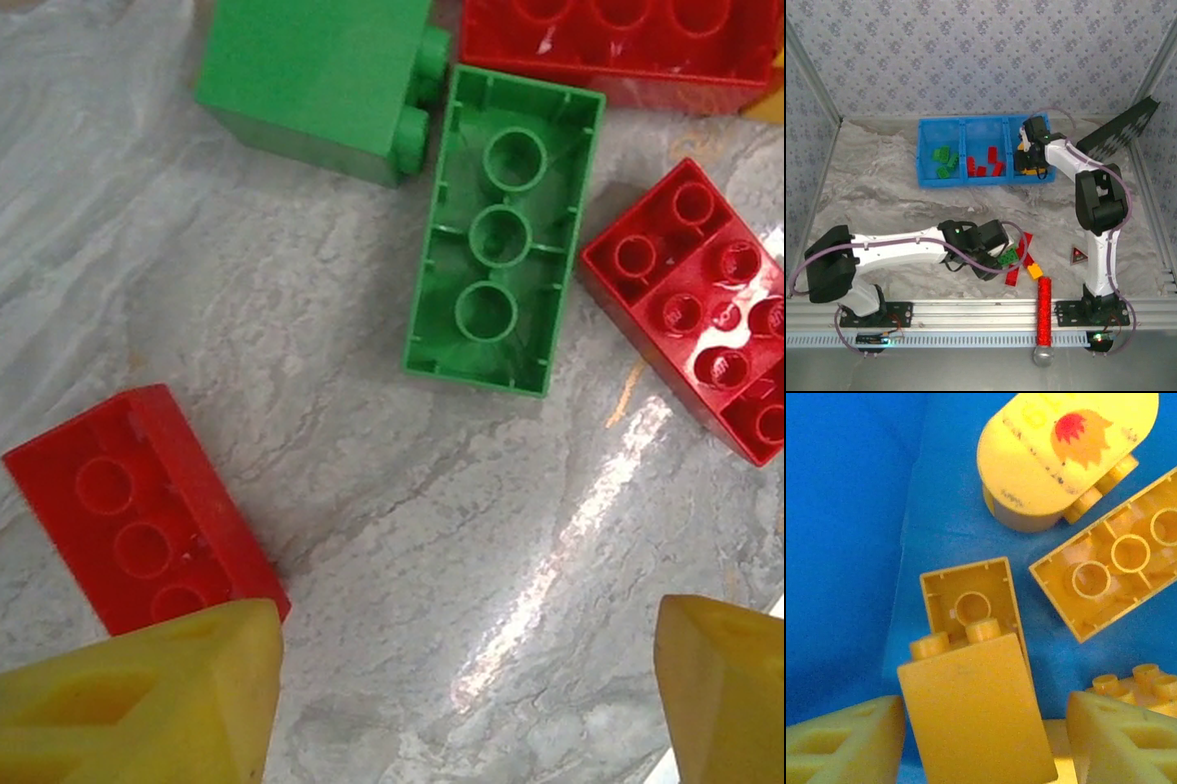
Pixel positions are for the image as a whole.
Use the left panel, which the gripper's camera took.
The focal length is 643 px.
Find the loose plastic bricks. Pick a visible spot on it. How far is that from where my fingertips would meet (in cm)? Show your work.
Where the fingertips would meet: at (466, 634), depth ≈ 9.3 cm
Loose plastic bricks: at (500, 229), depth ≈ 14.2 cm
Forward = object depth − fingertip depth = 14.2 − 9.3 = 4.9 cm
Right of the fingertips ≈ 0.8 cm
Down from the fingertips ≈ -7.1 cm
Total distance = √(forward² + right² + down²) = √(4.9² + 0.8² + (-7.1)²) = 8.7 cm
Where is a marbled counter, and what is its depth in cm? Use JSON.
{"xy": [138, 248], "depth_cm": 15.3}
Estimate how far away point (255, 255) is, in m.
0.154
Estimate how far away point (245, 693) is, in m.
0.080
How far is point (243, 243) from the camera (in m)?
0.153
